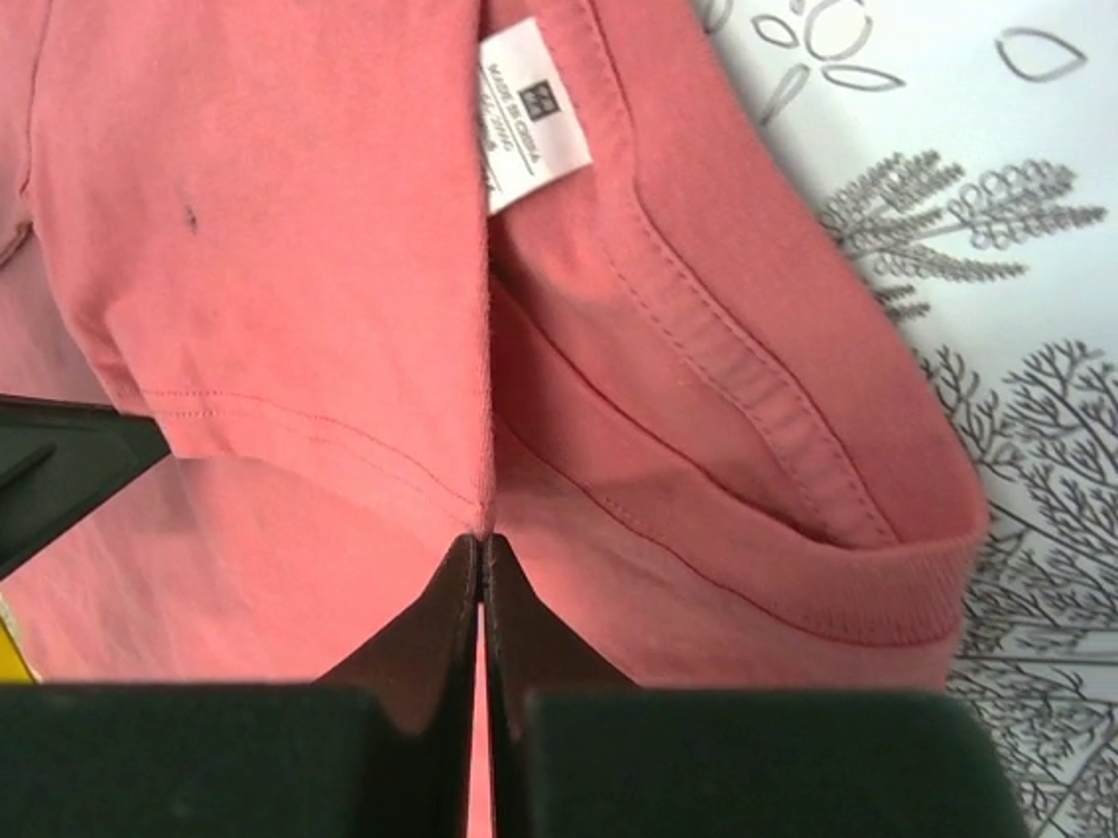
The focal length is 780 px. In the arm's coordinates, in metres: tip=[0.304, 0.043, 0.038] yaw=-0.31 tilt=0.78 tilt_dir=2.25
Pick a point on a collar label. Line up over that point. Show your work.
Collar label: at (536, 113)
Going straight down, the gripper lands at: (559, 497)
Gap right in the image ≈ -0.002 m
Gap up in the image ≈ 0.076 m
Image right, in the arm's axes = (cos(yaw), sin(yaw)) = (cos(-0.31), sin(-0.31)) = (0.952, -0.305)
Image up, in the arm's axes = (-sin(yaw), cos(yaw)) = (0.305, 0.952)
Move = gap right * image right + gap up * image up = -0.002 * (0.952, -0.305) + 0.076 * (0.305, 0.952) = (0.021, 0.073) m
Target = tip + move = (0.304, 0.043) + (0.021, 0.073) = (0.325, 0.116) m
Length of the move = sqrt(0.021^2 + 0.073^2) = 0.076 m
Lined up to begin with (within 0.02 m)? 0.076 >= 0.02, so no
